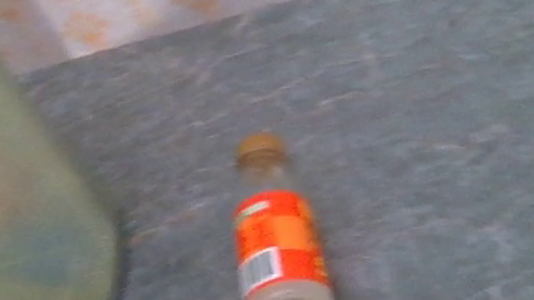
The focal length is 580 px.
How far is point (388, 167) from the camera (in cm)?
45.3
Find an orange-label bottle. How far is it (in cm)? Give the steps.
Position in the image: (275, 227)
Endpoints: (238, 246), (316, 236)
Size in the image = sqrt((316 - 238)^2 + (246 - 236)^2) = 79 px
Physical size: about 5.4 cm
Distance = focal length * physical size / size in the image = 580 * 5.4 / 79 = 39.6 cm
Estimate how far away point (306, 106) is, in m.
0.521
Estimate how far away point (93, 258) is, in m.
0.461
